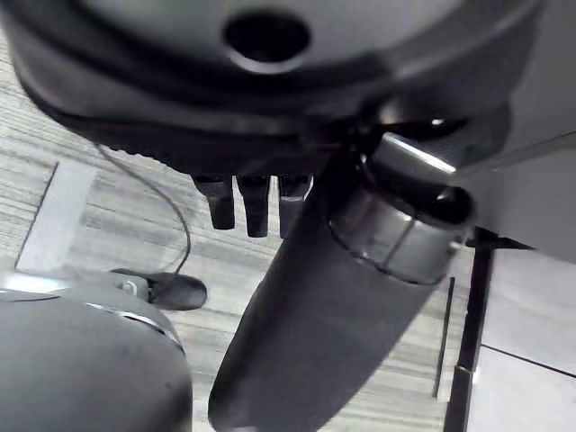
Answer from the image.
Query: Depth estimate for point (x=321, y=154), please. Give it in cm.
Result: Around 6.6 centimeters.
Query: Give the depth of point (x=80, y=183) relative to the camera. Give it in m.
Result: Close to 0.523 meters.
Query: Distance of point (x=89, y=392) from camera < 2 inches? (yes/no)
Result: No.
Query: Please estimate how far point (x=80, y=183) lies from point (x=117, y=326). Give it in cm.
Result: About 49.3 centimeters, straight-line.
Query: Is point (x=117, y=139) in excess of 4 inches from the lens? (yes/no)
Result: No.
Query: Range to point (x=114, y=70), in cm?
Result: The camera is 4.8 centimeters from point (x=114, y=70).
